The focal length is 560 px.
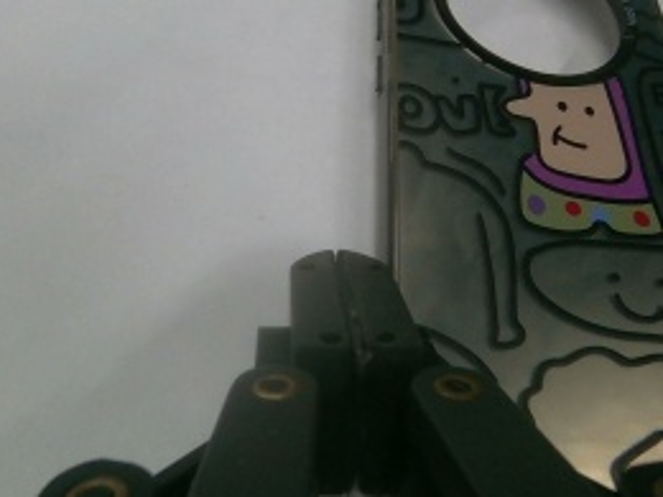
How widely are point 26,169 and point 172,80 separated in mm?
41

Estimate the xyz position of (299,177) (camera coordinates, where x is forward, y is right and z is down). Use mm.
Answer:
(130, -8, -17)

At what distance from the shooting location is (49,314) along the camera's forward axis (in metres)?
0.104

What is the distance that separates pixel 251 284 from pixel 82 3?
0.089 m

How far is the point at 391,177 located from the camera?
0.119 metres

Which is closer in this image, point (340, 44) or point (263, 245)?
point (263, 245)

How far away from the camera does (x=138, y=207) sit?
11.8 cm

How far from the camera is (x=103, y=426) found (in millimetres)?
98

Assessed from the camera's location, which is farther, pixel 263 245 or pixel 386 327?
pixel 263 245

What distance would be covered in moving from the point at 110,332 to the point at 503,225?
3.05 inches

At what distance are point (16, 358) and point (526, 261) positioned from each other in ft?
0.315

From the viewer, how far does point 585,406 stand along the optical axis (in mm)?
93

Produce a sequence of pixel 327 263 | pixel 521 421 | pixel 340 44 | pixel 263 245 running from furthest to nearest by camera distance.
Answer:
pixel 340 44 > pixel 263 245 > pixel 327 263 > pixel 521 421

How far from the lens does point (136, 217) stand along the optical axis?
0.384ft

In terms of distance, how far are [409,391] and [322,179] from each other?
7.0 cm

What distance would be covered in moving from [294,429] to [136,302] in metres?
0.061

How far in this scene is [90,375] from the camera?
0.331 feet

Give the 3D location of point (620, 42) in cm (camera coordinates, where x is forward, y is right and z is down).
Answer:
(14.8, 7.3, -5.2)

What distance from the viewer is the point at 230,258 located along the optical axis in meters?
0.118

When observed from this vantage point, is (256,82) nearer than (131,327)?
No

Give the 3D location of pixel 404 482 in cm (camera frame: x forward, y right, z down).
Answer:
(7.7, 1.0, 3.3)

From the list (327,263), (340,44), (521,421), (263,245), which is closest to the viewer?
(521,421)

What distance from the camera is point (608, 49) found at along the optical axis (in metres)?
0.169
